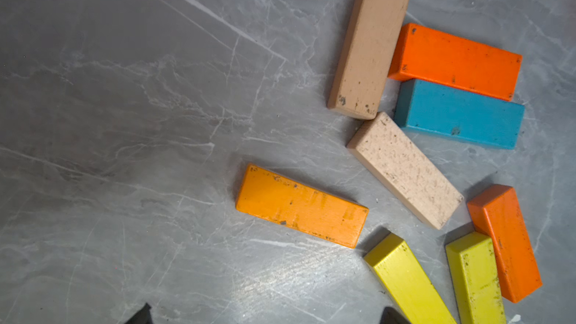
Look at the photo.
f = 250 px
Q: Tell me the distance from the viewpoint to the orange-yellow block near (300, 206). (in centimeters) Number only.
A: 15.8
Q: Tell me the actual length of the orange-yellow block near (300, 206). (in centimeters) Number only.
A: 8.6
